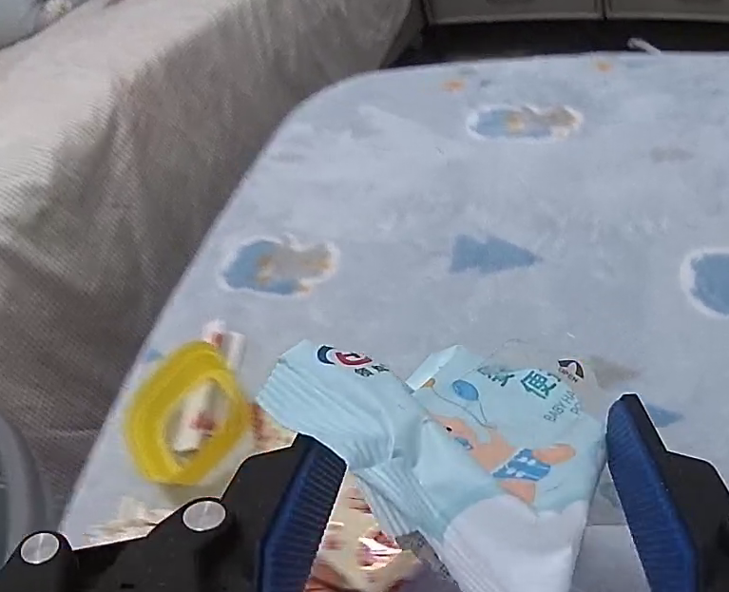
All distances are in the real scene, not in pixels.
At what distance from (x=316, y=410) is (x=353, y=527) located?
8.2 centimetres

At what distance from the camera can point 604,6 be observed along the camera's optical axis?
4.062 feet

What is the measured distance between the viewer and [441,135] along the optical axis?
17.42 inches

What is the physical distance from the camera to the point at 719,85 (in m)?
0.40

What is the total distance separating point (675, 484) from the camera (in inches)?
3.03

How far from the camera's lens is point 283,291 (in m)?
0.37

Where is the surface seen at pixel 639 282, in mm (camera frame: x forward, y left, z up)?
(291, -147, 6)

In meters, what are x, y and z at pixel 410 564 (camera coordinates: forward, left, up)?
(0.164, -0.011, -0.082)

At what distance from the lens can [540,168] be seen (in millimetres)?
381

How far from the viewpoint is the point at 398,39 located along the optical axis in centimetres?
129.8

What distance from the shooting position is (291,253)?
1.286ft

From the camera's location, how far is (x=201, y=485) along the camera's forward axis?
11.14 inches

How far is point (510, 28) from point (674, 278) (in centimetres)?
134.9

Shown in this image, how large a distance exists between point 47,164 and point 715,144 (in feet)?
2.05

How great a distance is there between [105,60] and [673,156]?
2.253 feet

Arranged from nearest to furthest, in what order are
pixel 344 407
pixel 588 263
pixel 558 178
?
pixel 344 407 → pixel 588 263 → pixel 558 178

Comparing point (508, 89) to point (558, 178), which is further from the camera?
point (508, 89)

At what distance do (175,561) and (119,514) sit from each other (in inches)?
10.11

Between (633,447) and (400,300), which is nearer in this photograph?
(633,447)

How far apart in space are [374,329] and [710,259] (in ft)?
0.63

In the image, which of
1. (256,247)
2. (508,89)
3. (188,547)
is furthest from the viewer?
(508,89)

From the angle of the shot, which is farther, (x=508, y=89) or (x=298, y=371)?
(x=508, y=89)

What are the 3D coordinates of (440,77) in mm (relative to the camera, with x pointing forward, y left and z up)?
(514, -66, 203)
